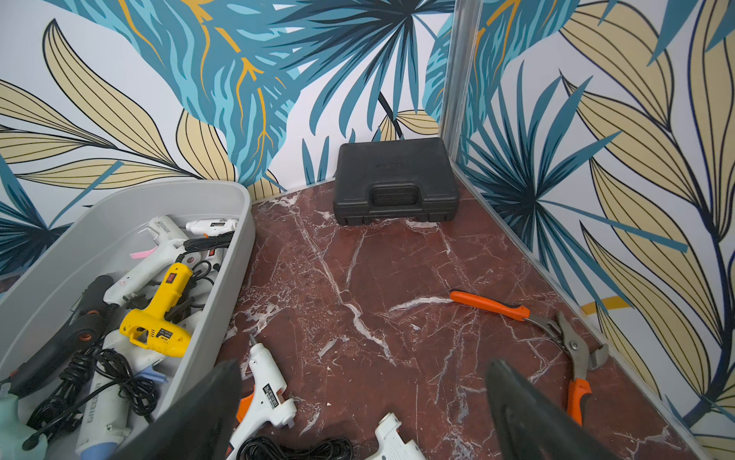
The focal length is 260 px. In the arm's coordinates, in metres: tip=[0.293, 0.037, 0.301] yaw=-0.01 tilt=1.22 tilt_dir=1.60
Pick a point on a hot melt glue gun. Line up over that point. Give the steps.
Hot melt glue gun: pixel (167, 337)
Spot straight below the gripper: (387, 449)
Offset right in the picture ≈ -0.293 m
Offset up in the picture ≈ 0.108 m
Picture right, in the arm's axes = (cos(yaw), sin(yaw)) = (cos(-0.01), sin(-0.01)) = (1.000, -0.010)
Picture up, in the arm's axes = (-sin(yaw), cos(yaw)) = (0.010, 1.000)
Move = offset right · picture right + offset up · picture up = -0.293 · (1.000, -0.010) + 0.108 · (0.010, 1.000) = (-0.292, 0.111) m
Goal = tip + move = (0.293, 0.037) + (-0.292, 0.111) = (0.001, 0.148) m
Distance to move = √((-0.292)² + 0.111²) = 0.312 m
Already lined up (within 0.02 m)? 0.312 ≥ 0.02, so no
